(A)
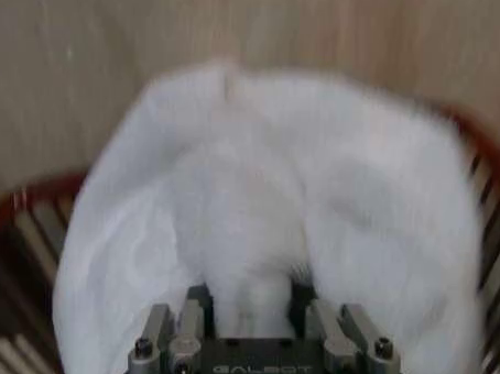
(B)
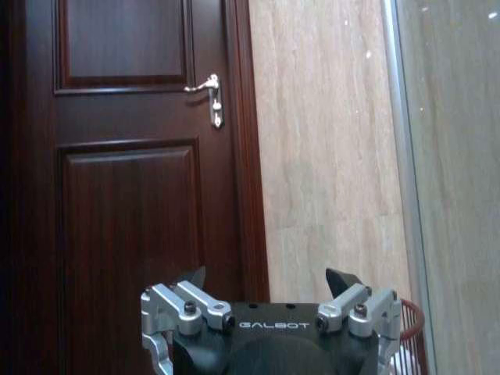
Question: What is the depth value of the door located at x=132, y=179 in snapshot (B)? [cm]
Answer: Roughly 82.0 centimeters.

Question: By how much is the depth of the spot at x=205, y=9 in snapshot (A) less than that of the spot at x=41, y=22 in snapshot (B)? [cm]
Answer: 58.3 centimeters.

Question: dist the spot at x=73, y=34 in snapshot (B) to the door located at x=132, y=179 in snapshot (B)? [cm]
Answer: Roughly 41.0 centimeters.

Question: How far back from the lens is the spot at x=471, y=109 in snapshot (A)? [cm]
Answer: Roughly 30.7 centimeters.

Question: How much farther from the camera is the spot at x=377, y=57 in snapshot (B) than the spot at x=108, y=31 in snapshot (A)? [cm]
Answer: 68.0 centimeters.

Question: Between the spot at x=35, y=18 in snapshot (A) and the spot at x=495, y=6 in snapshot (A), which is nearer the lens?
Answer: The spot at x=35, y=18 in snapshot (A).

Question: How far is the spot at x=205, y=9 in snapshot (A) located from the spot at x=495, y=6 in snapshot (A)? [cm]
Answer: Roughly 20.6 centimeters.

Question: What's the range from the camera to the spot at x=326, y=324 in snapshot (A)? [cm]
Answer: Roughly 14.3 centimeters.

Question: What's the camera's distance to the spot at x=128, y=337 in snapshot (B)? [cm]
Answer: Roughly 77.8 centimeters.

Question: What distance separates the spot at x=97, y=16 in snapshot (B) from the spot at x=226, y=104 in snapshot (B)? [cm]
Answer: Roughly 48.1 centimeters.

